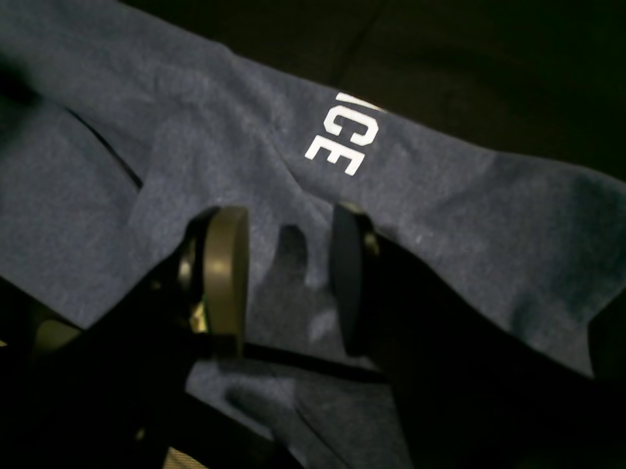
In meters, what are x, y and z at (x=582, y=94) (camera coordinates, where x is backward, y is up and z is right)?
(-0.283, 0.105, 0.202)

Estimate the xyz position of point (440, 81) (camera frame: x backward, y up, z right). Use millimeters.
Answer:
(-273, 114, 94)

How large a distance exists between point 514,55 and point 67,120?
329 millimetres

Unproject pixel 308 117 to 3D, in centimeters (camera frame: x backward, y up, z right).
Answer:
(-16.2, 5.3, -0.3)

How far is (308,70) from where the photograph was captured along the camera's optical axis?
0.873 feet

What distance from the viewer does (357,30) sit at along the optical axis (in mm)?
277

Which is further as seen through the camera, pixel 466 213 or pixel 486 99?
pixel 486 99

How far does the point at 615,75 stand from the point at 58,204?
1.364ft

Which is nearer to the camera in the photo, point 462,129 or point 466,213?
point 466,213

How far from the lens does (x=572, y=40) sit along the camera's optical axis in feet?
0.961

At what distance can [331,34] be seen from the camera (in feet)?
0.899

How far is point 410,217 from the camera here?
0.517ft

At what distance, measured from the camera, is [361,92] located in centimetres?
26.7

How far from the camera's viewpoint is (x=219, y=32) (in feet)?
0.874

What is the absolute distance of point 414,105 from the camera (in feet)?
0.877

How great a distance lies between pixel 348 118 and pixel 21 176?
0.712ft

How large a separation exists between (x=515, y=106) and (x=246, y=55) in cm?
20.3

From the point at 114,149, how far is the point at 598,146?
341mm

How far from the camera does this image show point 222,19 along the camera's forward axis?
0.268 m

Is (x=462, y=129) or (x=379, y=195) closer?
(x=379, y=195)

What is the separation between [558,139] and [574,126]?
0.017 metres
